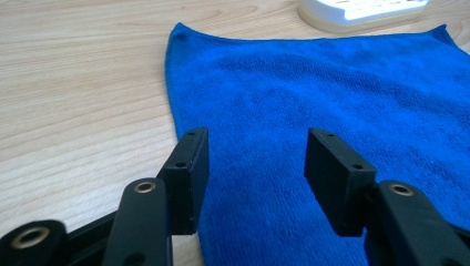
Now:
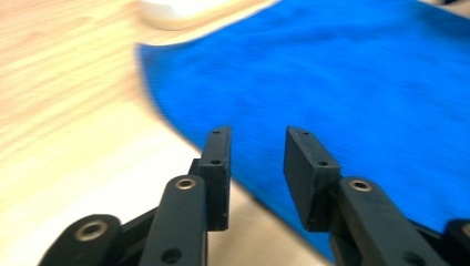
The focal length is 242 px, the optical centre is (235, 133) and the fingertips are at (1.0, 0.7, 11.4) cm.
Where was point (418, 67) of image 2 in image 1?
out of view
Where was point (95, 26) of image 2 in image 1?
[265, 14]
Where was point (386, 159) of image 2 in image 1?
out of view
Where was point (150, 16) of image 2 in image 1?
[311, 15]
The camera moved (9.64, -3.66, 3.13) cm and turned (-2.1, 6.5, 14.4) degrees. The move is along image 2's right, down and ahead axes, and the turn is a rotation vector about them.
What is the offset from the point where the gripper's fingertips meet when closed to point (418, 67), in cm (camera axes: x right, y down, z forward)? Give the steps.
Match in image 1: out of view, so can't triangulate
Depth: about 20.2 cm
Right of the camera: about 15.5 cm
Down from the camera: about -5.6 cm
Offset = (right, down, depth) - fingertips = (15.5, -5.6, 20.2) - (1.0, 0.7, 11.4) = (14.5, -6.3, 8.8) cm
Between the fingers? no
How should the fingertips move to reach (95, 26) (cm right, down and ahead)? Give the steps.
Match in image 1: (265, 14)
Lens distortion: small
Without the rotation = (265, 14) rotated by (2.1, -6.5, -14.4) degrees = (206, 3)
Parallax in x = 206 - 95 = 111 px
Pixels from centre = 206 - 235 = -29 px
Depth = (focal length * move right - pixels from centre * move ahead) / parallax = (242 * 9.64 - (-29) * 3.13) / 111 = (2332.88 - (-90.77)) / 111 = 2423.65 / 111 = 21.8 cm
Right of the camera: about -12.7 cm
Down from the camera: about -9.8 cm
Offset = (right, down, depth) - fingertips = (-12.7, -9.8, 21.8) - (1.0, 0.7, 11.4) = (-13.7, -10.5, 10.4) cm
Between the fingers? no
